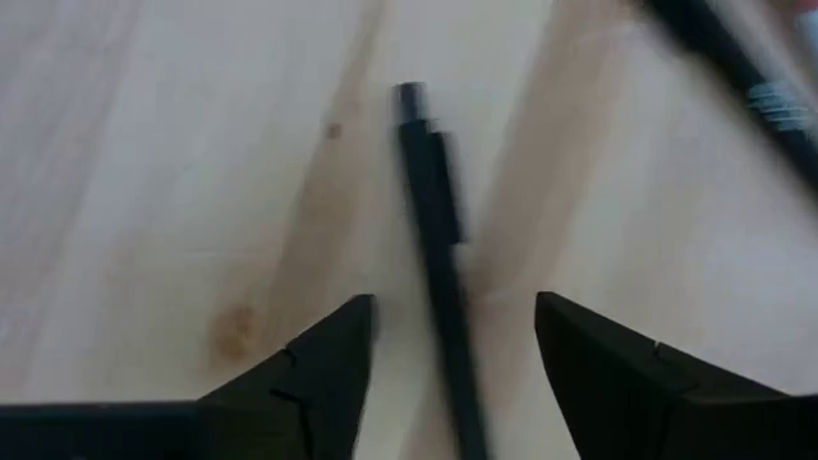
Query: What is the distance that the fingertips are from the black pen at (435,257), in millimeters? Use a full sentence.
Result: The black pen at (435,257) lies roughly 14 mm from the fingertips.
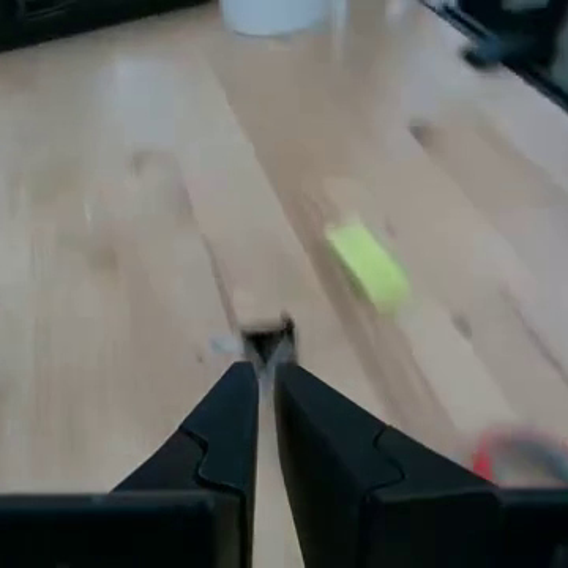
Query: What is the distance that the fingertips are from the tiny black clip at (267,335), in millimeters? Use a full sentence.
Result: The tiny black clip at (267,335) lies roughly 86 mm from the fingertips.
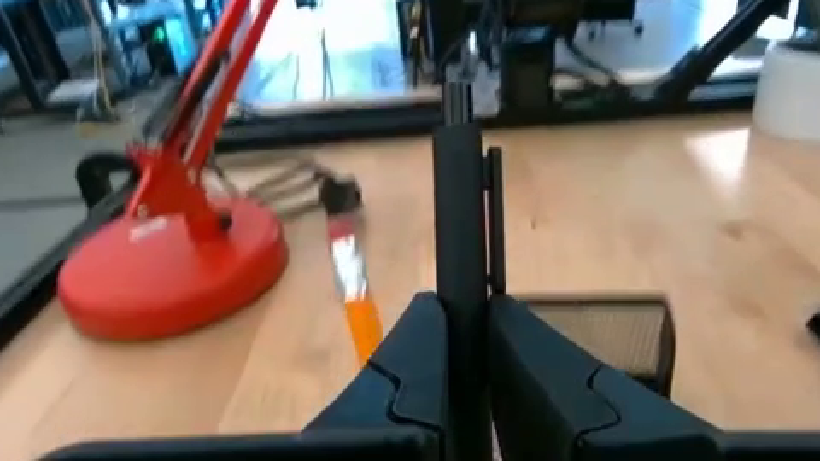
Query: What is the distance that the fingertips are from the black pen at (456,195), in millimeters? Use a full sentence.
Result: The black pen at (456,195) lies roughly 25 mm from the fingertips.
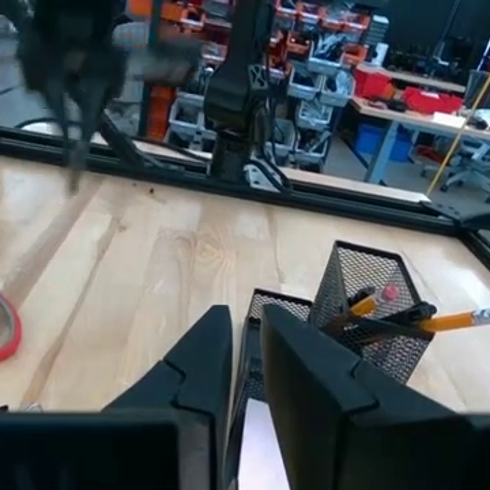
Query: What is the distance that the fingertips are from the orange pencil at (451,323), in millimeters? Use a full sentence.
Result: The orange pencil at (451,323) lies roughly 156 mm from the fingertips.
